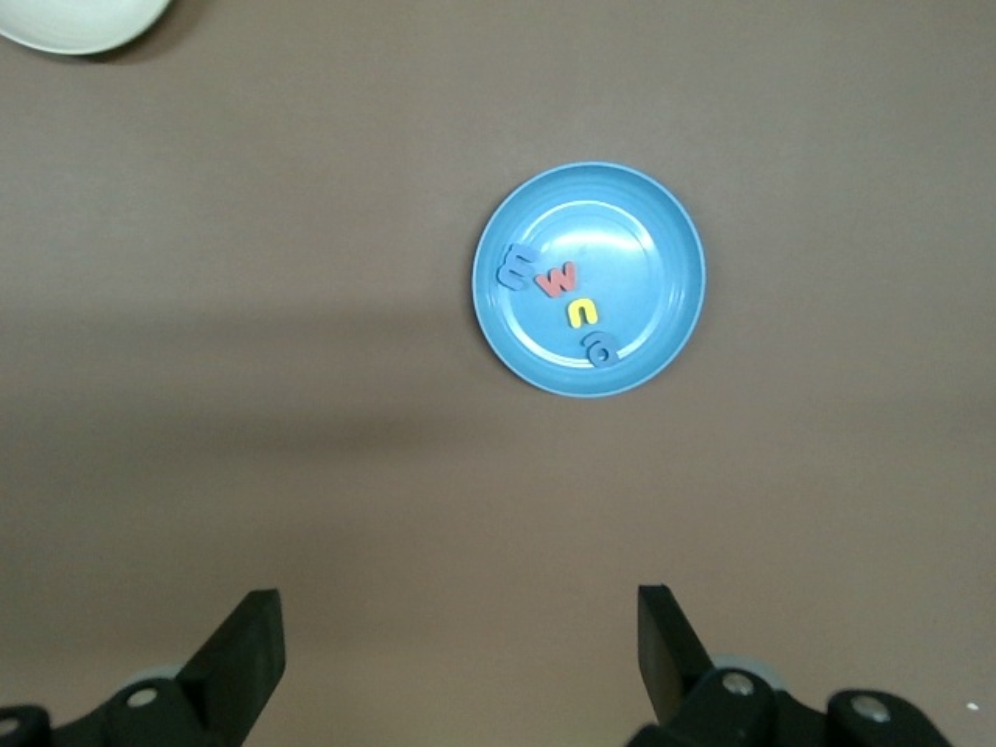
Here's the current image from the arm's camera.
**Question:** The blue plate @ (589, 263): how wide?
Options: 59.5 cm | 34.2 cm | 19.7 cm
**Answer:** 19.7 cm

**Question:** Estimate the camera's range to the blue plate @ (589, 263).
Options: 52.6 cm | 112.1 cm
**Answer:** 52.6 cm

